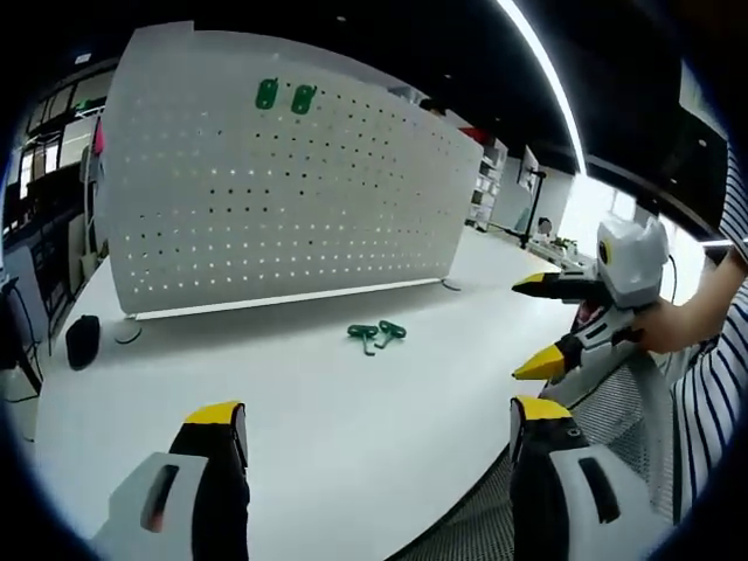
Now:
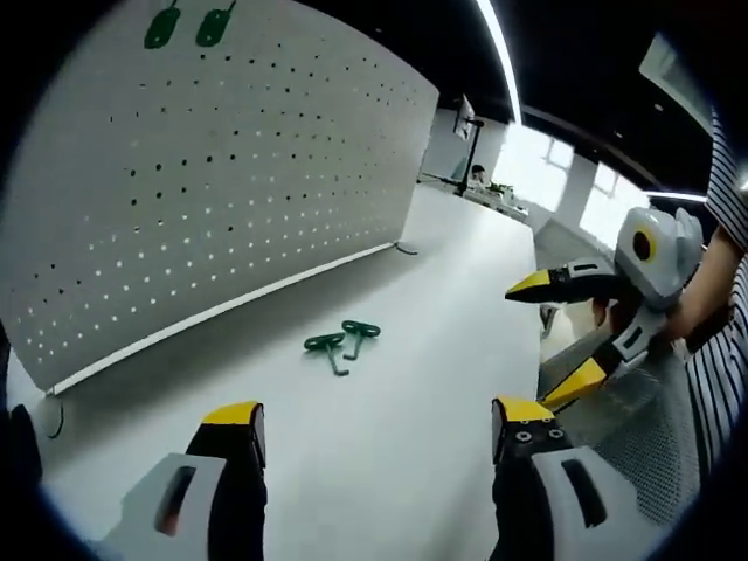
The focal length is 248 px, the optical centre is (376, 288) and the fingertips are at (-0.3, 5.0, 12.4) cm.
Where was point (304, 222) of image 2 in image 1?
[363, 248]
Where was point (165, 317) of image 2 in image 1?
[235, 294]
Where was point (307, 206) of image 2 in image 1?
[367, 236]
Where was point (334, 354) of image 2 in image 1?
[368, 342]
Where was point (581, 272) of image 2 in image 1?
[569, 277]
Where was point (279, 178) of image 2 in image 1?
[346, 213]
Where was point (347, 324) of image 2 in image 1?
[383, 324]
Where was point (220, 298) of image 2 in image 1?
[280, 292]
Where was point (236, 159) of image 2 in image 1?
[312, 195]
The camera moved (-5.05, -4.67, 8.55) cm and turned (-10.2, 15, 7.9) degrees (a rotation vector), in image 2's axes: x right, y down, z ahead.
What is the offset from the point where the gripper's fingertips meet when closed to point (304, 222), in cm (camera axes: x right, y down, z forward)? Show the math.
In image 1: (363, 248)
Lens distortion: too large to triangulate
Depth ≈ 31.4 cm
Right of the camera ≈ -9.6 cm
Down from the camera ≈ -8.8 cm
Offset = (right, down, depth) - fingertips = (-9.6, -8.8, 31.4) - (-0.3, 5.0, 12.4) = (-9.3, -13.8, 19.0) cm
Is that point where the fingertips would close? no
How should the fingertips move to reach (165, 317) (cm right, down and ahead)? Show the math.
In image 1: (235, 294)
Lens distortion: too large to triangulate
Depth ≈ 19.4 cm
Right of the camera ≈ -22.8 cm
Down from the camera ≈ 3.1 cm
Offset = (right, down, depth) - fingertips = (-22.8, 3.1, 19.4) - (-0.3, 5.0, 12.4) = (-22.5, -1.9, 7.0) cm
Is that point where the fingertips would close? no
